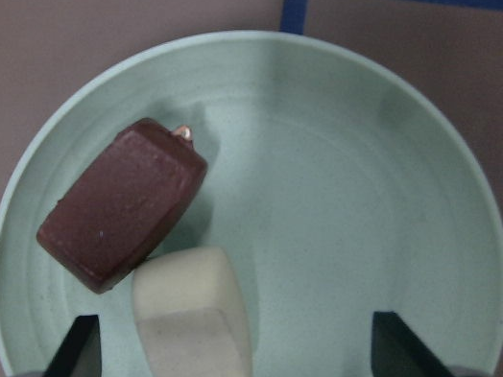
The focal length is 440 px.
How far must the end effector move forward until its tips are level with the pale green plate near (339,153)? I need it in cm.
3.1cm
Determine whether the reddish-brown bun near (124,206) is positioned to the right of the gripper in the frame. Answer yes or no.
No
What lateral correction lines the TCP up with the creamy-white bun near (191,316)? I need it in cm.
Left: 1.5cm
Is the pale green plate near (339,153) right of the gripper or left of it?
Right
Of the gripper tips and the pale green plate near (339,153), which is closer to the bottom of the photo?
The gripper tips
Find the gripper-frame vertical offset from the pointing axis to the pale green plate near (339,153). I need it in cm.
Up: 5.9cm
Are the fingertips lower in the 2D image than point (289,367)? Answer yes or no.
No
